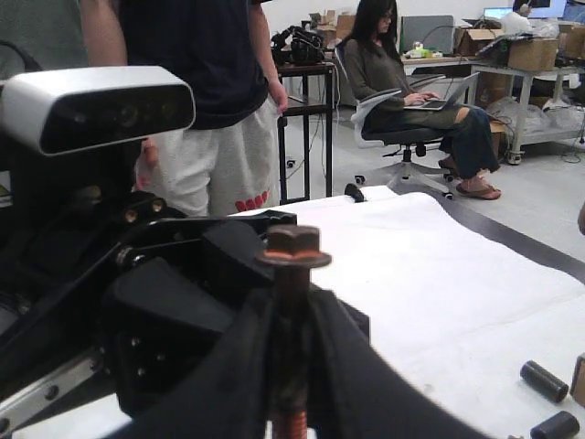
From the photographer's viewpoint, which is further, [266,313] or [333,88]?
[333,88]

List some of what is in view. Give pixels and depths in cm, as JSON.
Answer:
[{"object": "rusty brown bolt", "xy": [293, 264], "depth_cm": 11.0}]

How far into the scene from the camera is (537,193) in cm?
278.5

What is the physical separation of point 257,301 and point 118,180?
0.117 m

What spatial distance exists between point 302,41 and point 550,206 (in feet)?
5.648

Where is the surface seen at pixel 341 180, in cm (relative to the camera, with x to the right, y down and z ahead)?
(33.6, -13.0, 305.9)

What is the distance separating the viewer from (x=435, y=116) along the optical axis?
2.569 m

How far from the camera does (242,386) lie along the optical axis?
74mm

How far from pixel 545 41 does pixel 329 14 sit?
6.790ft

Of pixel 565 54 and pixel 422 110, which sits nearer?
pixel 422 110

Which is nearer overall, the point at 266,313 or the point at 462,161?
the point at 266,313

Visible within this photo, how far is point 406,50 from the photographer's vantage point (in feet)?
11.593

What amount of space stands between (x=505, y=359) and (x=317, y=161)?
252.5cm

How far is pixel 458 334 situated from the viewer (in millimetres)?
460

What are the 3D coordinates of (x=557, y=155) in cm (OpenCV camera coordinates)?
(206.9, -34.8, 353.9)

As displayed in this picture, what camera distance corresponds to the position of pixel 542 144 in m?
3.777

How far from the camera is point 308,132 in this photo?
248.0cm

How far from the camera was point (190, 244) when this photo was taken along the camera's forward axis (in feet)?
0.613
